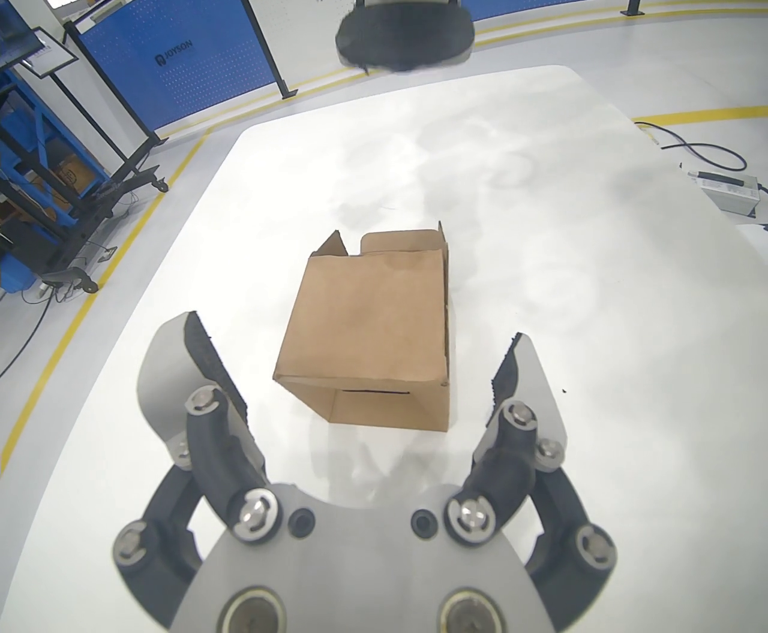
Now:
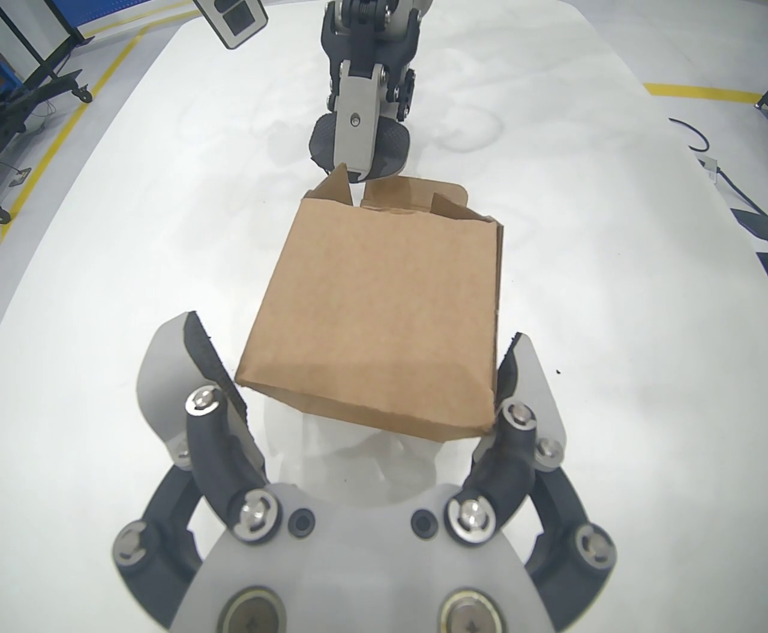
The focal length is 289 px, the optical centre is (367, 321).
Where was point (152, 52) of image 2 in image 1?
[217, 148]
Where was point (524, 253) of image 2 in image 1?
[534, 285]
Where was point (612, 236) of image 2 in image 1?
[620, 262]
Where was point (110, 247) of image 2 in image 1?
[191, 304]
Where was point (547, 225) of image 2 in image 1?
[555, 259]
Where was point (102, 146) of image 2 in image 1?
[185, 228]
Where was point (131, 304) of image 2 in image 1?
hidden
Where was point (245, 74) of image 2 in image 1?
[293, 165]
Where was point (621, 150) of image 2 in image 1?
[623, 185]
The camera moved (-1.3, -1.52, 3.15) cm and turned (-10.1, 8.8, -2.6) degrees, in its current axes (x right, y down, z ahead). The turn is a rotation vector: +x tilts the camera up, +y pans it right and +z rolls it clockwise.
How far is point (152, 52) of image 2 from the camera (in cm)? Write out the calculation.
Same point in image 1: (217, 148)
Lens distortion: too large to triangulate
Depth by eye ≈ 178.4 cm
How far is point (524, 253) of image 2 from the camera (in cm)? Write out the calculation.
Same point in image 1: (534, 285)
Lens distortion: small
With the camera's turn undone = (534, 285) rotated by (10.1, -8.8, 2.6) degrees = (486, 243)
Parallax in x = 486 − 524 = -38 px
Pixels from centre = 486 − 367 = 119 px
Depth = (focal length × move right − pixels from centre × move ahead) / parallax = (289 × (-1.3) − 119 × 3.15) / (-38) = (-375.7 − 374.85) / (-38) = -750.55 / (-38) = 19.8 cm
